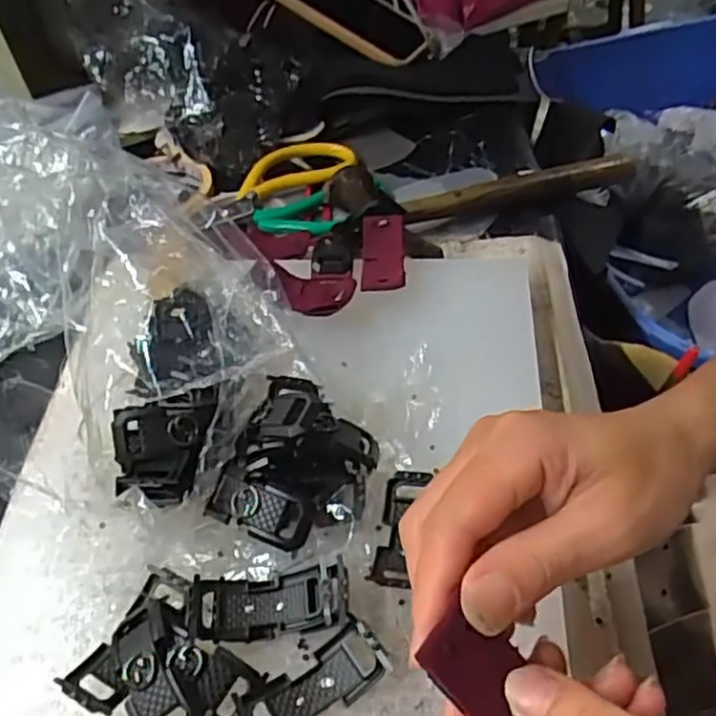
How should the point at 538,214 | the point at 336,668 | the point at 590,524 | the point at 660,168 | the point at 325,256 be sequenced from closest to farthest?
1. the point at 590,524
2. the point at 336,668
3. the point at 325,256
4. the point at 538,214
5. the point at 660,168

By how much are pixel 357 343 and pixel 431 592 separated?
0.675ft

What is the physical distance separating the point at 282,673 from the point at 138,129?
0.513 m

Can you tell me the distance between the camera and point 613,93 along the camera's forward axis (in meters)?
0.925

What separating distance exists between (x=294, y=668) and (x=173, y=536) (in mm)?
86

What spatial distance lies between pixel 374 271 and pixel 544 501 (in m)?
0.226

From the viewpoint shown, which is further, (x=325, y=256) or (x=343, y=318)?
(x=325, y=256)

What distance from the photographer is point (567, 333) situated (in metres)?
0.427

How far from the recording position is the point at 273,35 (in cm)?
65.8

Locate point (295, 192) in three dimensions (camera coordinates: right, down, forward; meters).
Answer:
(-0.049, -0.132, 0.567)

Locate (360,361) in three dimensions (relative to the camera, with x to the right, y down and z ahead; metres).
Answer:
(0.002, 0.002, 0.394)

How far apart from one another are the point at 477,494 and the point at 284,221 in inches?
14.30

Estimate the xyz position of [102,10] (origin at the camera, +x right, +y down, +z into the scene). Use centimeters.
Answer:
(-20.5, -28.0, 58.2)

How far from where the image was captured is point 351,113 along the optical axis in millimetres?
610

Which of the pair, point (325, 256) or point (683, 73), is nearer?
point (325, 256)

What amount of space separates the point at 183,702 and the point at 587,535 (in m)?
0.164

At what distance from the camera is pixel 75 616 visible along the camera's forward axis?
0.308 m

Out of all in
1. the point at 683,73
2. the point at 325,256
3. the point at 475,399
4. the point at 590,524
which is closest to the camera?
the point at 590,524

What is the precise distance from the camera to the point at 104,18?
0.590 m

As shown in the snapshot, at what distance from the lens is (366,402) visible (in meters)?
0.368

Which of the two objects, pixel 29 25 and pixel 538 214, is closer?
pixel 538 214

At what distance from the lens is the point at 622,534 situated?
0.214 metres

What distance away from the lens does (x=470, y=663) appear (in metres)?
0.206
